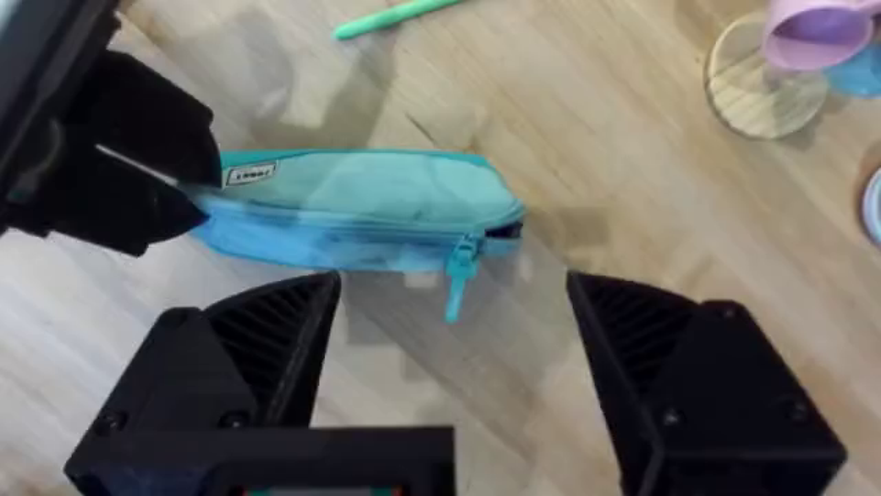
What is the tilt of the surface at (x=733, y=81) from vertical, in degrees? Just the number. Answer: 88
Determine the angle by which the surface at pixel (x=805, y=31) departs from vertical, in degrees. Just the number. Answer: 9
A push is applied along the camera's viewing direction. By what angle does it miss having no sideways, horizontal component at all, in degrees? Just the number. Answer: 6
